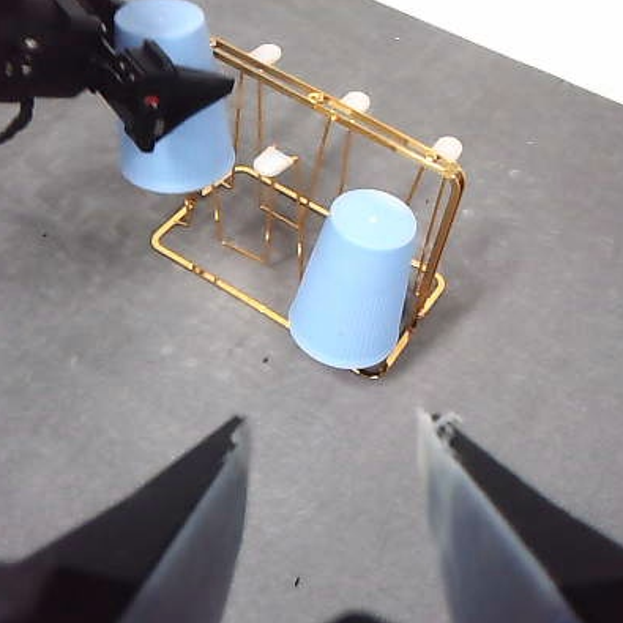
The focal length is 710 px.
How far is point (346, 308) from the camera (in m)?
0.455
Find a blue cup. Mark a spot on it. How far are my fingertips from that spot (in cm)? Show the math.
Where the fingertips would meet: pixel (347, 432), depth: about 13.4 cm
Blue cup: pixel (347, 305), depth: about 45.3 cm
Ahead = object depth - fingertip depth = 45.3 - 13.4 = 31.9 cm
Right of the fingertips: about 0.0 cm
Down from the fingertips: about -2.0 cm
Straight-line distance = sqrt(ahead^2 + right^2 + down^2) = sqrt(31.9^2 + 0.0^2 + (-2.0)^2) = 32.0 cm
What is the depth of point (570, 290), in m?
0.629
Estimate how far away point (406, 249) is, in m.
0.434
